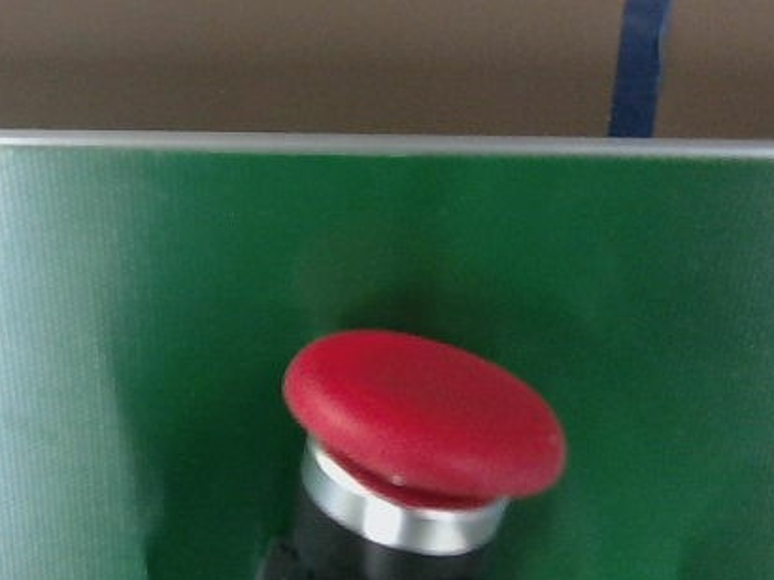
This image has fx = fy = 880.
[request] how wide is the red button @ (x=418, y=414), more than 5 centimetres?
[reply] nope
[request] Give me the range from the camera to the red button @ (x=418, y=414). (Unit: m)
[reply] The red button @ (x=418, y=414) sits about 0.121 metres away.
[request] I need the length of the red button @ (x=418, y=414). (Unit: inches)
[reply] I'd say 1.6 inches.
